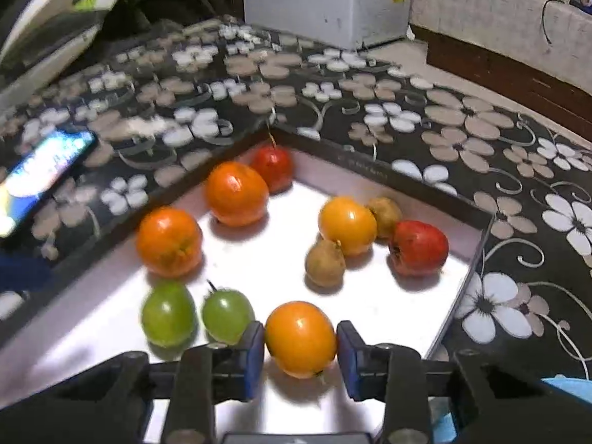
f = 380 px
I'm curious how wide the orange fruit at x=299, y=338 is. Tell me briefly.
Edge to edge, the orange fruit at x=299, y=338 spans 2.6 centimetres.
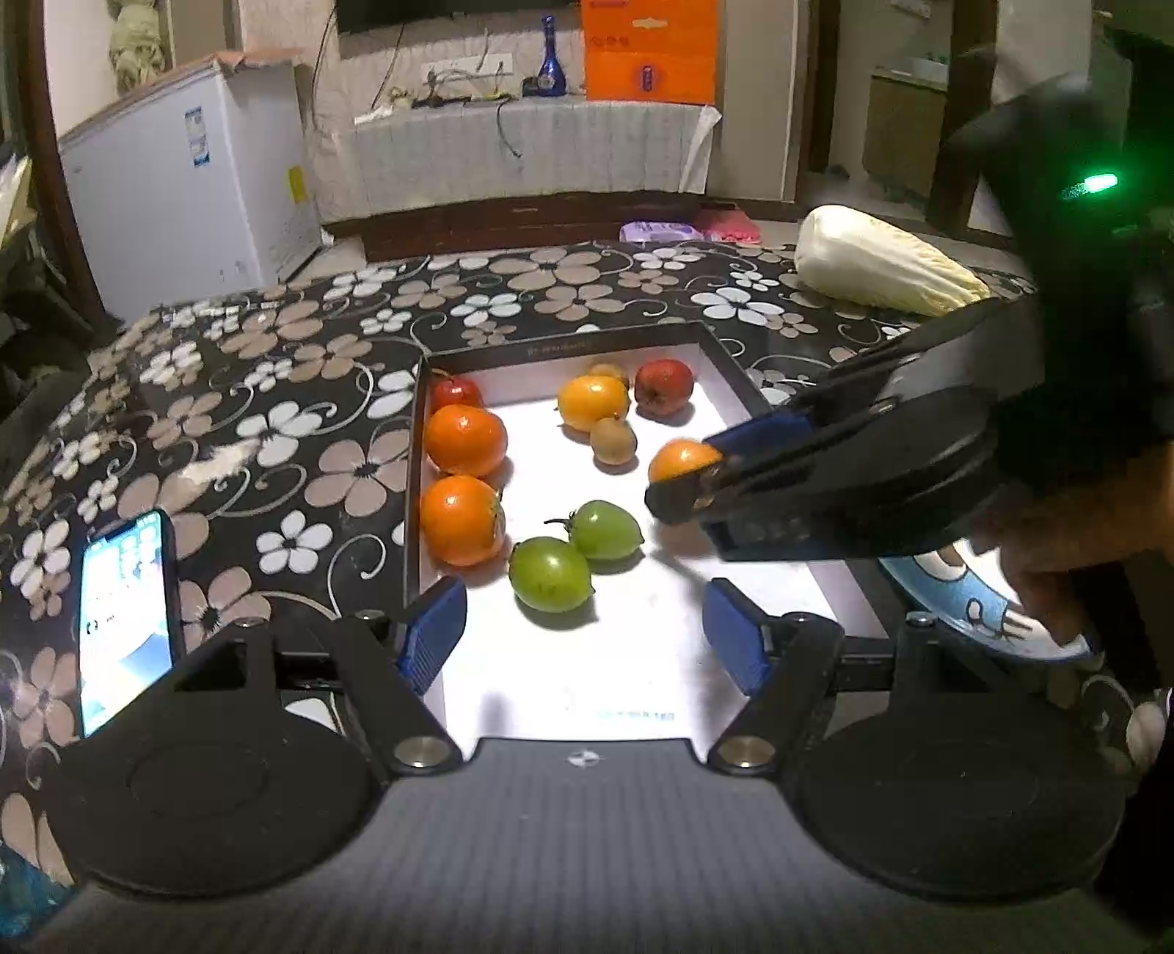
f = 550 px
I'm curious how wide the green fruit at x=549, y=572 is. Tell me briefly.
Edge to edge, the green fruit at x=549, y=572 spans 3.2 centimetres.
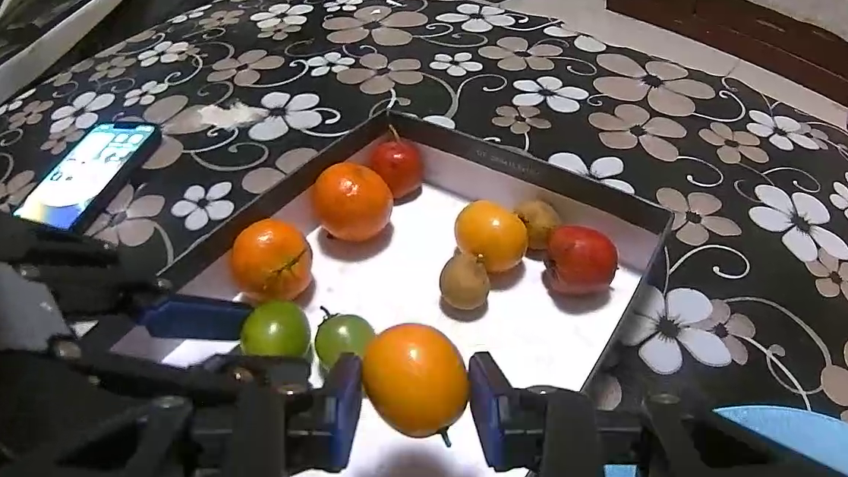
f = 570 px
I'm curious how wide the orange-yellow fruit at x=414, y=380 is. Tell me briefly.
Edge to edge, the orange-yellow fruit at x=414, y=380 spans 2.6 centimetres.
